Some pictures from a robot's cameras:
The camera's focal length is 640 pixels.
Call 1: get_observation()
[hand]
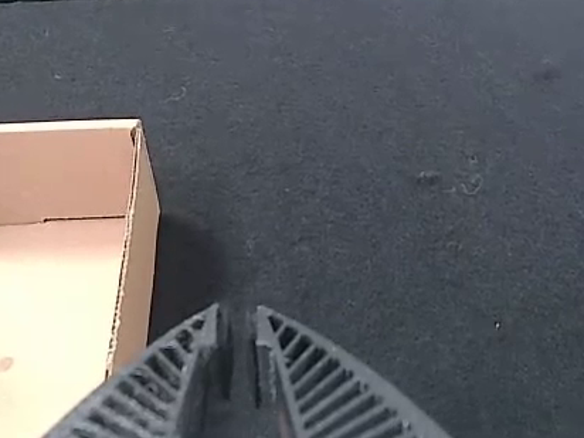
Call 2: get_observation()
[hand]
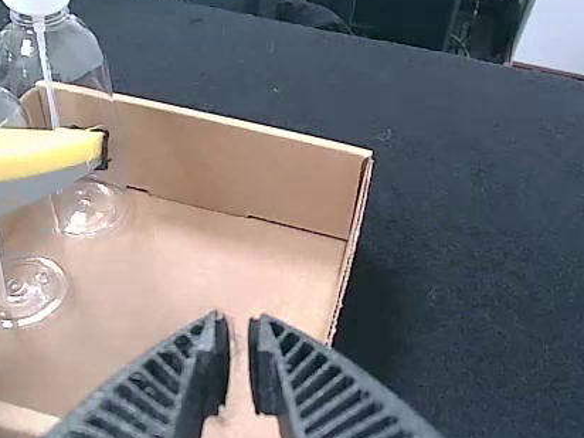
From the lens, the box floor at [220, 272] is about 274mm away.
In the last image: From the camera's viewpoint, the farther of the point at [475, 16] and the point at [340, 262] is the point at [475, 16].
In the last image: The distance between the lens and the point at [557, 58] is 1365mm.
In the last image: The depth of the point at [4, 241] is 278mm.
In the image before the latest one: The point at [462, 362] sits 219mm from the camera.
